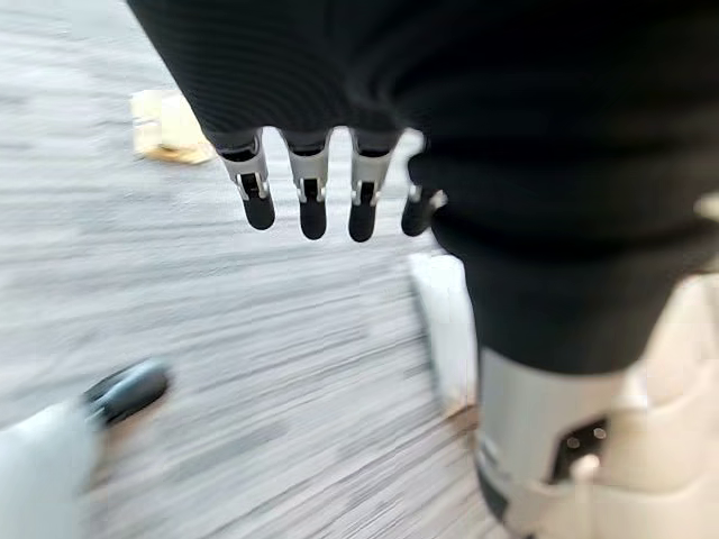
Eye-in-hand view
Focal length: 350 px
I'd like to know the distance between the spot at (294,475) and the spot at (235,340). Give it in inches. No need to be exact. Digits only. 11
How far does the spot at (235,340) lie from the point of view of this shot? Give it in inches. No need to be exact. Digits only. 24
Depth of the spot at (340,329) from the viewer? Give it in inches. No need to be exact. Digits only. 29
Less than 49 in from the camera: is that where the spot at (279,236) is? yes
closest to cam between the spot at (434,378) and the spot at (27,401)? spot at (27,401)
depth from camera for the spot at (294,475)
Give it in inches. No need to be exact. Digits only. 25
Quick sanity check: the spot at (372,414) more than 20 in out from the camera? yes
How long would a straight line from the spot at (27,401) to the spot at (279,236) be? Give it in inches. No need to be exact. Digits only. 17
